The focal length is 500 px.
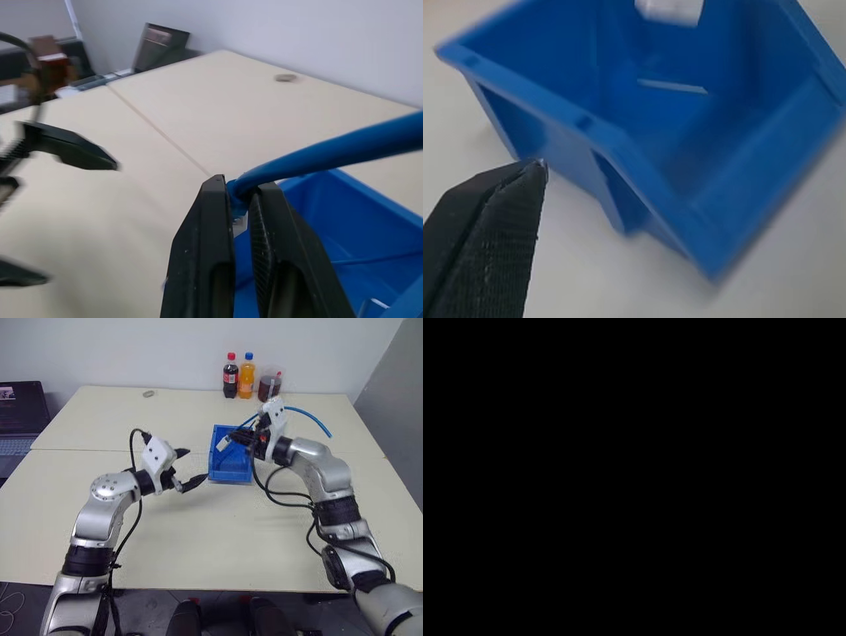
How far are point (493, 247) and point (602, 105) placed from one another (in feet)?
0.800

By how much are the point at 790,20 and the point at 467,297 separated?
0.665 ft

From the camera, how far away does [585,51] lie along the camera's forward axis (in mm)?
318

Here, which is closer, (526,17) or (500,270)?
(500,270)

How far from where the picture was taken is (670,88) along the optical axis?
31.3 cm

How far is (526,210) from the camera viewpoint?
9.2cm

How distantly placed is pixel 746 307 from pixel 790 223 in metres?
0.047

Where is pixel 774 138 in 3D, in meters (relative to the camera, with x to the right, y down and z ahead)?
(0.062, -0.009, 0.216)

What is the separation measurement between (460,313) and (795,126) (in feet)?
0.606

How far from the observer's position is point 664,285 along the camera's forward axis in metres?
0.230

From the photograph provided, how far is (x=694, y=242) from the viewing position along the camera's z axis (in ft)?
0.634

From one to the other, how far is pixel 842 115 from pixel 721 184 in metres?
0.082

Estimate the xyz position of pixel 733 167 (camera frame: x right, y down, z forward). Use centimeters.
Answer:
(4.1, 0.4, 20.5)

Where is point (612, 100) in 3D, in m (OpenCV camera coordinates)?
(-0.014, -0.037, 0.318)

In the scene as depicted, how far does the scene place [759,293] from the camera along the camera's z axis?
214mm

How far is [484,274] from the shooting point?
0.245 ft

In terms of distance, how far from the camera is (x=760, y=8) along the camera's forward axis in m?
0.237

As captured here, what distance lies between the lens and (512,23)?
0.280 m

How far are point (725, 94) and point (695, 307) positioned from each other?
130mm
